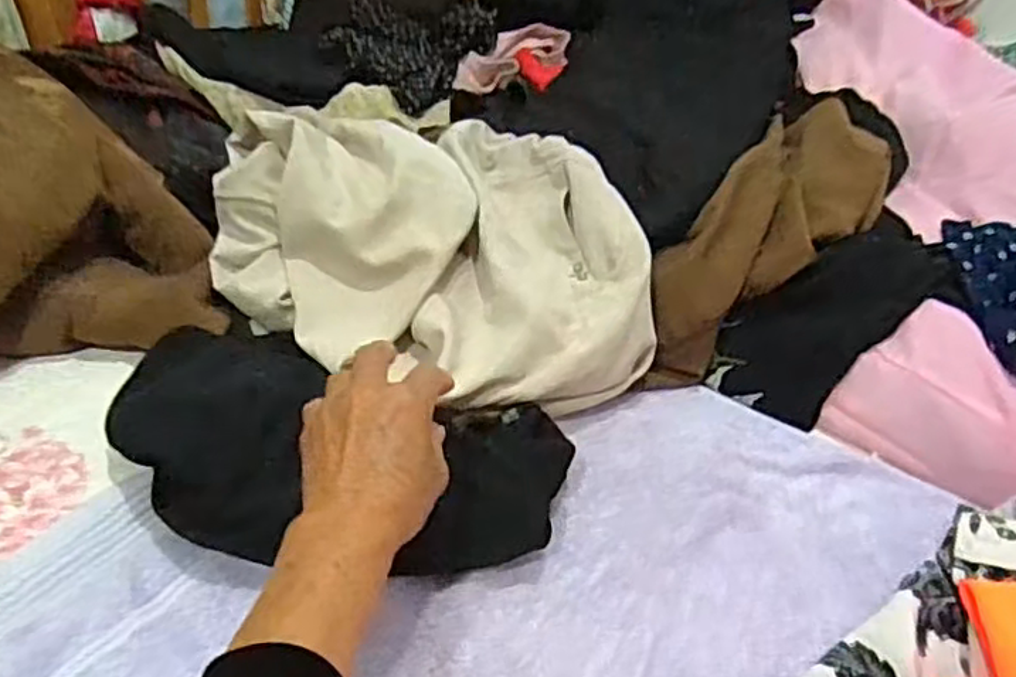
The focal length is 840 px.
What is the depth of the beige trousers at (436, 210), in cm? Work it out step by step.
Edge pixels: (159, 47), (651, 363)
Physical size ≈ 46.3 cm
Size in the image = √((651 - 159)² + (363 - 47)²) = 585 px
Distance from the camera = focal length · physical size / size in the image = 840 · 46.3 / 585 = 66.5 cm
